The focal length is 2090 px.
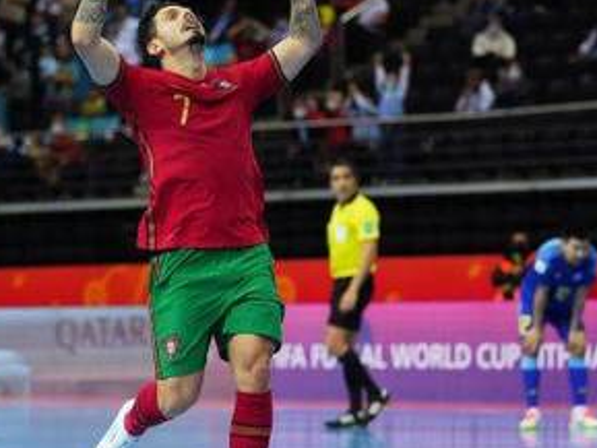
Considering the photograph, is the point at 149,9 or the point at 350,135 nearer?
the point at 149,9

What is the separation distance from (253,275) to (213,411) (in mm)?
13180

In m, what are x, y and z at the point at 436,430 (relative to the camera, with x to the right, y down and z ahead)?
(1.20, 1.79, 18.22)

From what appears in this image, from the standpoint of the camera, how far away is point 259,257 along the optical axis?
9.19 metres

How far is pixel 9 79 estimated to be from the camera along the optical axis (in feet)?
107

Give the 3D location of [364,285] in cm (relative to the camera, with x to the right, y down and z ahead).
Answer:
(58, 54, 1834)

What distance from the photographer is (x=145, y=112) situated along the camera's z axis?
9.21 meters

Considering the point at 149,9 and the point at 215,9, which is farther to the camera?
the point at 215,9

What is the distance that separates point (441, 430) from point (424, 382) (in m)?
6.16

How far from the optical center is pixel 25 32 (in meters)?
33.3

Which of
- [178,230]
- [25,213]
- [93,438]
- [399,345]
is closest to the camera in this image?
[178,230]

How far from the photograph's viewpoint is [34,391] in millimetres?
27021

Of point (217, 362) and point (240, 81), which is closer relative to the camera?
point (240, 81)

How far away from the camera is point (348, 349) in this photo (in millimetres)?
18475

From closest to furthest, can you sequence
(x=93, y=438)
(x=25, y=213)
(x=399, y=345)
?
(x=93, y=438) → (x=399, y=345) → (x=25, y=213)

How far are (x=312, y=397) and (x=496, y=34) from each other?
5.85 m

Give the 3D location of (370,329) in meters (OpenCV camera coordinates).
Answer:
(0.86, 1.25, 24.84)

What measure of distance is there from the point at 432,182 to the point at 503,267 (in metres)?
1.73

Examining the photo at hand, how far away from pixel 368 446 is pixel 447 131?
11257 mm

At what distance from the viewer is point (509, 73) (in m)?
27.0

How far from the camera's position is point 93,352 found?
1040 inches

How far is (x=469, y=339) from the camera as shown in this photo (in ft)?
78.9

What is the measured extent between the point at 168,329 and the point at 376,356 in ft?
51.7
